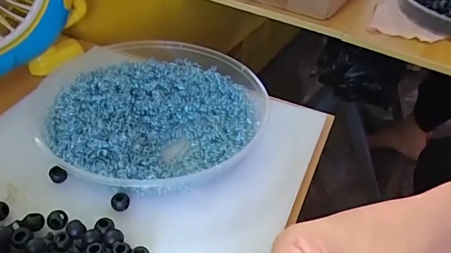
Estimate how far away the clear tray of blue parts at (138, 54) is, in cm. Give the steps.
Edge pixels: (41, 127), (263, 127)
Physical size ≈ 24.0 cm
Apparent size = 263 − 41 = 222 px
Focal length ≈ 420 px
Depth = focal length × physical size / apparent size = 420 × 24.0 / 222 = 45.4 cm
